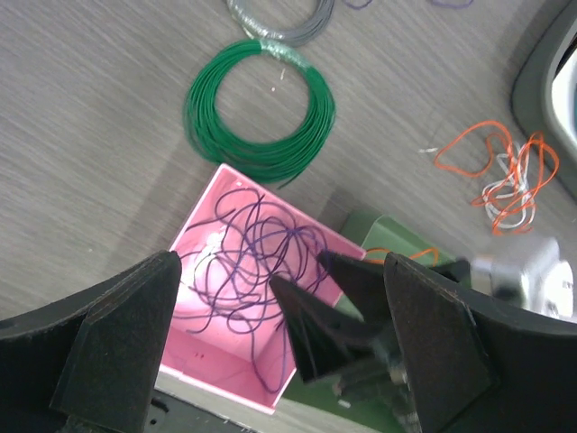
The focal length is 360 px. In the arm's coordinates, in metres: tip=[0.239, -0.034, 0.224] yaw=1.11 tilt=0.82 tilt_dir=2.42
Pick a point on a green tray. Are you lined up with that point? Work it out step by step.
Green tray: pixel (365, 225)
Spot straight below the gripper: (226, 217)
Error right in the image ≈ 0.128 m
Error up in the image ≈ -0.007 m
Image right, in the arm's axes = (cos(yaw), sin(yaw)) = (cos(1.11), sin(1.11)) = (0.445, 0.896)
Image up, in the arm's axes = (-sin(yaw), cos(yaw)) = (-0.896, 0.445)
Move = error right × image right + error up × image up = 0.128 × (0.445, 0.896) + (-0.007) × (-0.896, 0.445) = (0.063, 0.112) m
Goal = tip + move = (0.239, -0.034) + (0.063, 0.112) = (0.302, 0.078) m
Length of the move = √(0.063² + 0.112²) = 0.129 m
Lined up (within 0.02 m)? 0.129 ≥ 0.02, so no
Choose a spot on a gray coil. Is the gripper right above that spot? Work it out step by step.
Gray coil: pixel (297, 36)
Spot straight below the gripper: (226, 217)
Error right in the image ≈ 0.069 m
Error up in the image ≈ 0.175 m
Image right, in the arm's axes = (cos(yaw), sin(yaw)) = (cos(1.11), sin(1.11)) = (0.445, 0.896)
Image up, in the arm's axes = (-sin(yaw), cos(yaw)) = (-0.896, 0.445)
Move = error right × image right + error up × image up = 0.069 × (0.445, 0.896) + 0.175 × (-0.896, 0.445) = (-0.126, 0.140) m
Goal = tip + move = (0.239, -0.034) + (-0.126, 0.140) = (0.113, 0.106) m
Length of the move = √((-0.126)² + 0.140²) = 0.188 m
Lined up (within 0.02 m)? 0.188 ≥ 0.02, so no
